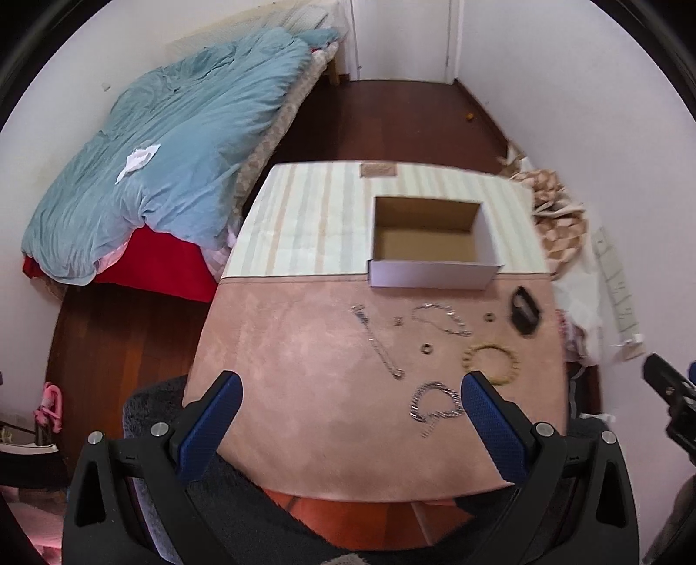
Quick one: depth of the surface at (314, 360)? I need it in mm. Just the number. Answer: 352
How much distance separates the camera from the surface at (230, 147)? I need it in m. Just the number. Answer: 0.463
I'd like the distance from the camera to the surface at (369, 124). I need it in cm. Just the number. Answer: 139.8
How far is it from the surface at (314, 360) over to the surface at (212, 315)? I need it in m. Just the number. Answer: 0.188
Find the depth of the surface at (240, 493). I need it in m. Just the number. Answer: 0.244
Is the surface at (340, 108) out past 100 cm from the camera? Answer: yes
